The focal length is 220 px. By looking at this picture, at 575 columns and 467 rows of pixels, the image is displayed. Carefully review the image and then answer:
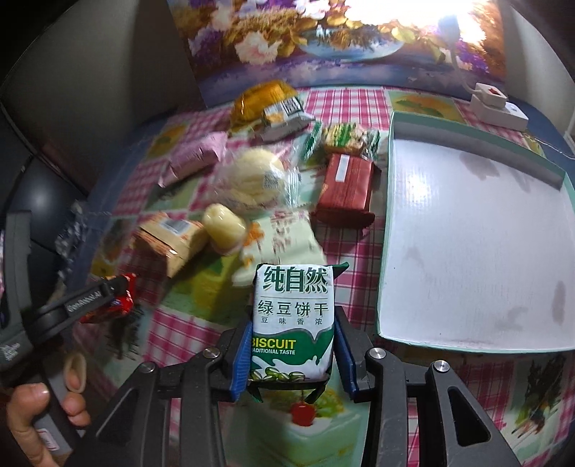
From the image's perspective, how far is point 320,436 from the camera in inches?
4.87

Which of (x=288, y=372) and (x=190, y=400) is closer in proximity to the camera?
(x=190, y=400)

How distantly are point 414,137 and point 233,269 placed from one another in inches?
9.68

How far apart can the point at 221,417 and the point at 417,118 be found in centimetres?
35.5

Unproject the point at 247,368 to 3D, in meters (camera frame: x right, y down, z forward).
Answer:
(-0.019, 0.049, 0.084)

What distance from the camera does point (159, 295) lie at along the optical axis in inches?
8.61

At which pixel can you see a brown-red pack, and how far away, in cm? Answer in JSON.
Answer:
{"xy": [347, 183], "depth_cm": 17.6}

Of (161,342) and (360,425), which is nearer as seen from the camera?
(360,425)

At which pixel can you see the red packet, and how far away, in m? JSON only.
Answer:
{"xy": [120, 305], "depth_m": 0.162}

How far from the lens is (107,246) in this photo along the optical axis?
299 mm

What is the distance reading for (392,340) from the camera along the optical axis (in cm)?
12.8

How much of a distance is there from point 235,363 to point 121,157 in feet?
2.298

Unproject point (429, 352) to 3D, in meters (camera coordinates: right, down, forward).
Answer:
(0.103, 0.074, 0.129)

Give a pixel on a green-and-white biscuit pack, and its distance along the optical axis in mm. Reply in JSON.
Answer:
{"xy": [292, 287], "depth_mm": 105}

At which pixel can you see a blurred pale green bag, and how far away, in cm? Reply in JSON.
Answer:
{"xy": [284, 244], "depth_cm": 14.6}

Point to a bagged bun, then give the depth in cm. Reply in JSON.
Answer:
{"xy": [255, 176], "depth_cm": 19.7}

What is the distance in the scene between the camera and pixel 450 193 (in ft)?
0.550

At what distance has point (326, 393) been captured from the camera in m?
0.139

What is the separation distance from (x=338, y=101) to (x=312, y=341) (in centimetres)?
32.3

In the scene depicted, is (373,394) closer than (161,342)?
Yes

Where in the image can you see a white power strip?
[500,112]

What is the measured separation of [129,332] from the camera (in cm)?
21.1

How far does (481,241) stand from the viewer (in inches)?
5.61
